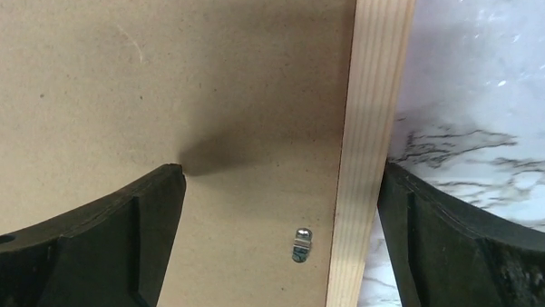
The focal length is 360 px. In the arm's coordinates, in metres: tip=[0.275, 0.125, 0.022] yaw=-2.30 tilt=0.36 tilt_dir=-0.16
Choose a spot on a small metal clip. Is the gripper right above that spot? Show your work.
Small metal clip: pixel (303, 240)
Where the gripper would land: (281, 163)
Error right in the picture ~ 0.010 m
Error up in the picture ~ -0.047 m
Picture right, in the arm's axes = (cos(yaw), sin(yaw)) = (cos(-2.30), sin(-2.30)) = (-0.666, -0.746)
Picture up, in the arm's axes = (-sin(yaw), cos(yaw)) = (0.746, -0.666)
Move = error right * picture right + error up * picture up = 0.010 * (-0.666, -0.746) + (-0.047) * (0.746, -0.666) = (-0.042, 0.024) m
Goal = tip + move = (0.275, 0.125) + (-0.042, 0.024) = (0.233, 0.149) m
Length of the move = sqrt((-0.042)**2 + 0.024**2) = 0.048 m
Lined up (within 0.02 m)? 0.048 >= 0.02, so no
